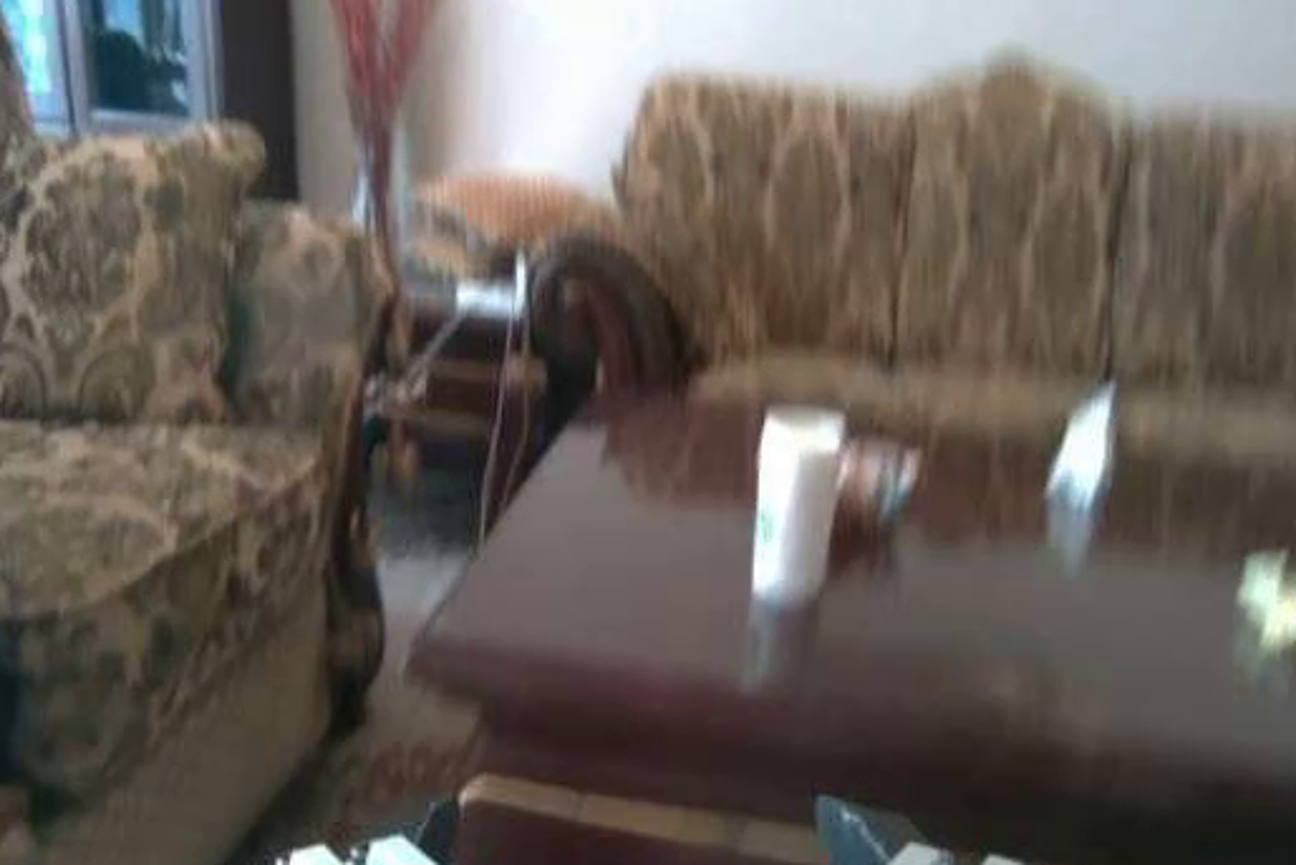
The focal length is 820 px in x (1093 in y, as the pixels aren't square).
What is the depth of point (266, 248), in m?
1.282
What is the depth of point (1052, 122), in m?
2.052
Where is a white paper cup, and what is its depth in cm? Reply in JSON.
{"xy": [798, 477], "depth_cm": 62.9}
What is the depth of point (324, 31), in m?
2.588
